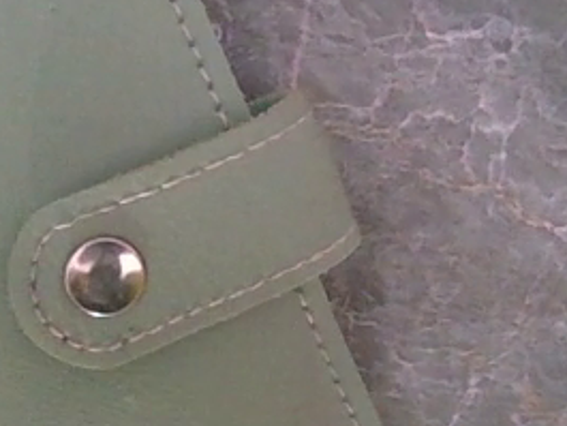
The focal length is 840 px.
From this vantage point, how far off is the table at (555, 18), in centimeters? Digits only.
12.7

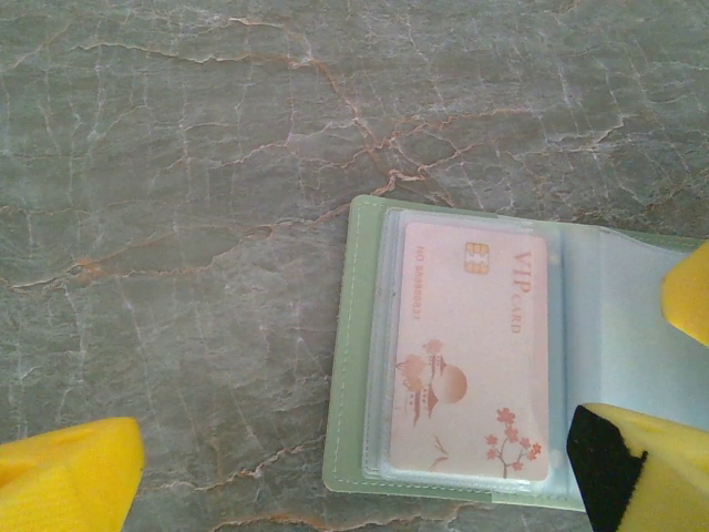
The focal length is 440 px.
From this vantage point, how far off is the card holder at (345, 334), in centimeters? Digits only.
15.5

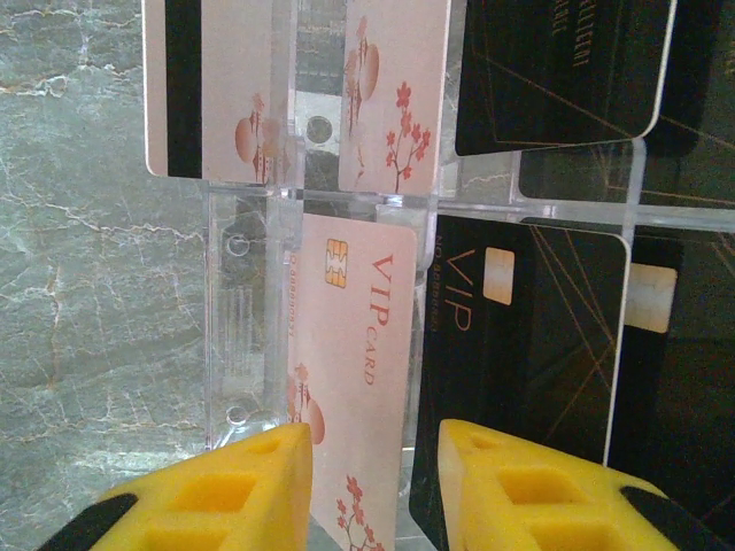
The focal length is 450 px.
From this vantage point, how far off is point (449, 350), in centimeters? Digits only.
10.5

